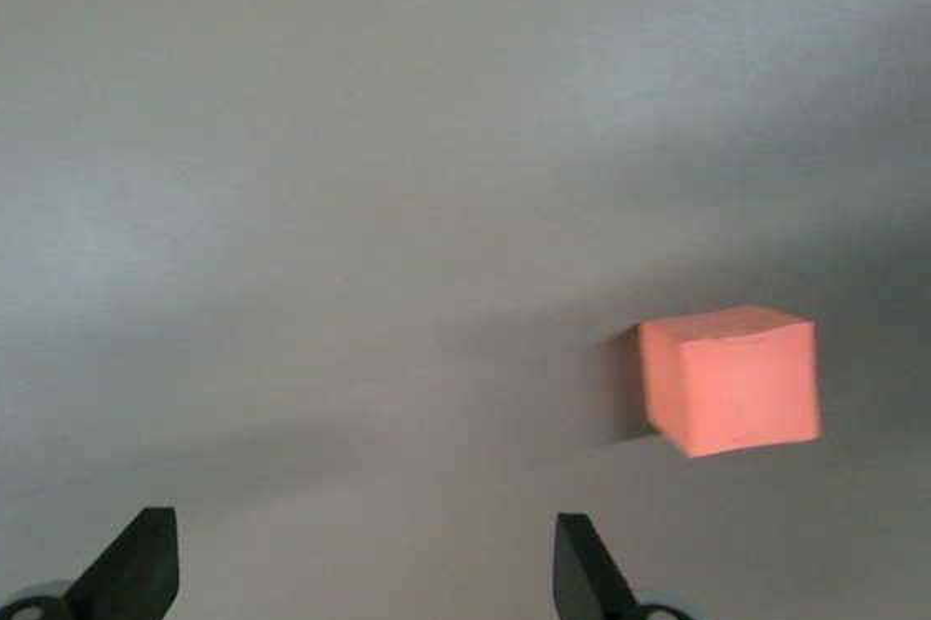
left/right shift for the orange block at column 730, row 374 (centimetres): 16.5 to the right
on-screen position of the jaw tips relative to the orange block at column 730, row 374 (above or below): below
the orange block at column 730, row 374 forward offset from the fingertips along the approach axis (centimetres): 14.4
